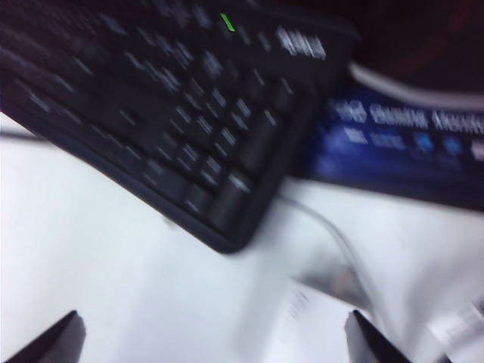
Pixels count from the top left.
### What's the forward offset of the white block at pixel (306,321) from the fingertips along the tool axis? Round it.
The white block at pixel (306,321) is 5 centimeters ahead.

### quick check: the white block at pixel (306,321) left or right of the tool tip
Easy: right.

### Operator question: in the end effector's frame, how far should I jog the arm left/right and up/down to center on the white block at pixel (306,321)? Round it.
The alignment correction needed for the white block at pixel (306,321) in the gripper's own frame is 4 centimeters right and 7 centimeters down.

